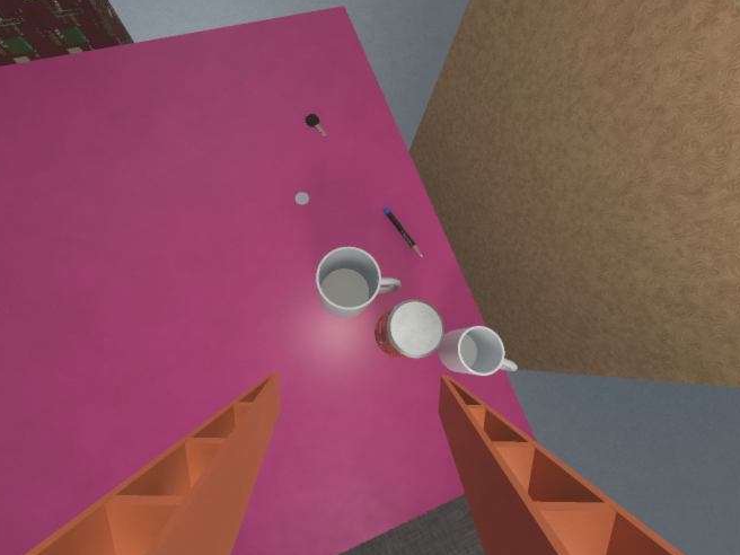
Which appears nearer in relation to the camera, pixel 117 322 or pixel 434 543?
pixel 117 322

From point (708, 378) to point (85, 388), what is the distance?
3.206 ft

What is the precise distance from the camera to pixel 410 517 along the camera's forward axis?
0.424 meters

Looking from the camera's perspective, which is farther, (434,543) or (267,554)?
(434,543)

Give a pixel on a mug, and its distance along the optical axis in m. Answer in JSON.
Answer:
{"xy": [350, 282], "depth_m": 0.493}

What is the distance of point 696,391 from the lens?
148.3cm

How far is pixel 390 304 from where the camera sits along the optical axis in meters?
0.498

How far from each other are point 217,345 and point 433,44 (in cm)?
205.9

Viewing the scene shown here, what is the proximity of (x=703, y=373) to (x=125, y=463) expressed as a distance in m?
0.912

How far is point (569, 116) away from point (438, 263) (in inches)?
15.93

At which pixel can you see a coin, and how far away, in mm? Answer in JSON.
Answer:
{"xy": [301, 199], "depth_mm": 519}

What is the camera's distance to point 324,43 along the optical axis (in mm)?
611

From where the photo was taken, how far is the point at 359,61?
611 mm

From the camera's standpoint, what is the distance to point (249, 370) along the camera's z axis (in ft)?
1.449

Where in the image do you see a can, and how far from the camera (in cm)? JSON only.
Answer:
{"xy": [410, 329], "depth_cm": 38.0}

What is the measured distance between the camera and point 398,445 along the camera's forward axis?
0.446 m

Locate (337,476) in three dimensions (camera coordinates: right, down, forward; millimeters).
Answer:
(-48, 286, 424)

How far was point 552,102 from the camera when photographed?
0.641 m

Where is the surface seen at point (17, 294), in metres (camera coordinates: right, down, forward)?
(-0.521, 0.027, 0.421)

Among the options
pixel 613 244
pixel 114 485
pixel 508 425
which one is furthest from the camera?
pixel 613 244

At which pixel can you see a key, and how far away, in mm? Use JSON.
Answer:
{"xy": [315, 122], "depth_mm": 559}

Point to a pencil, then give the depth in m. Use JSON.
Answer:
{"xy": [402, 230], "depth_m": 0.522}
